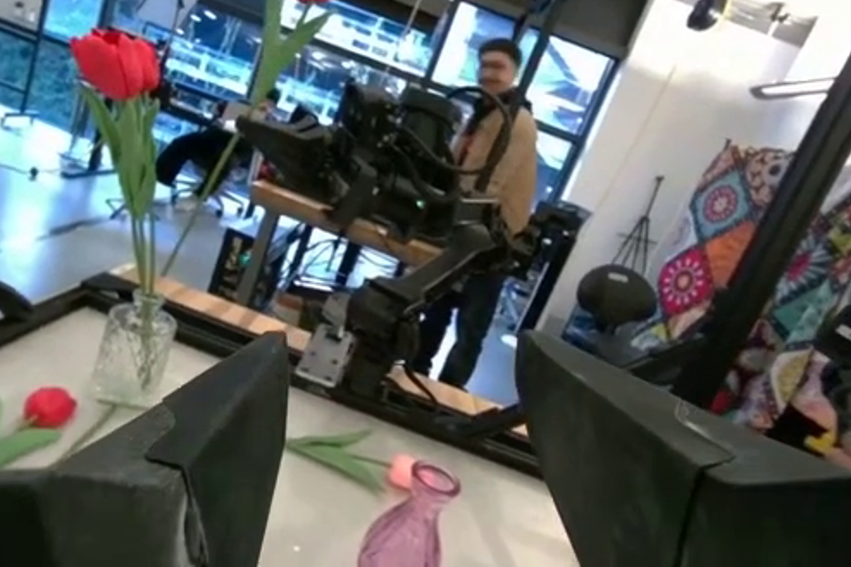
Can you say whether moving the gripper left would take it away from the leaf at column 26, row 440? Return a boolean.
False

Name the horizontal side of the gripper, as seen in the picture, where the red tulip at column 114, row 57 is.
Left.

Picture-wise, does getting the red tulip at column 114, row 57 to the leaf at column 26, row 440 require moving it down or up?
Down.

